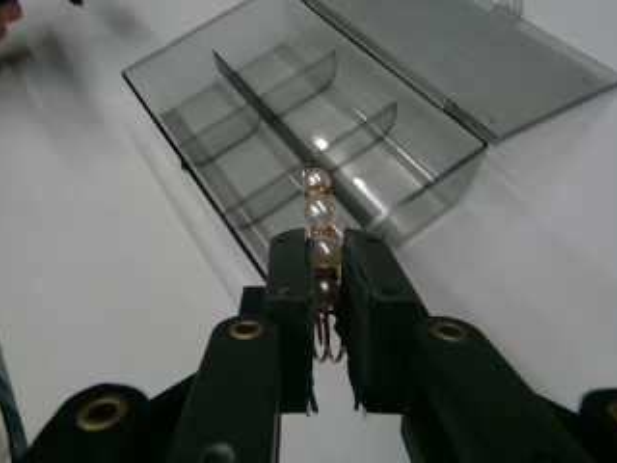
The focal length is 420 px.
Operator: How far away from the viewer does the pearl earring at (317, 232) sit?
Robot: 93 mm.
Operator: How far away from the viewer does pixel (29, 284) sit?
Robot: 244 mm.
Operator: How far away from the viewer does pixel (361, 325) sit?
Robot: 76 mm.
Operator: How far away from the viewer does pixel (313, 132) sit?
Robot: 270 mm.
Operator: How far away from the viewer does pixel (49, 406) sit?
Robot: 209 mm.
Operator: How far away from the viewer does pixel (41, 180) sit?
Robot: 282 mm.
Operator: Depth reading at pixel (47, 382)?
Robot: 215 mm.
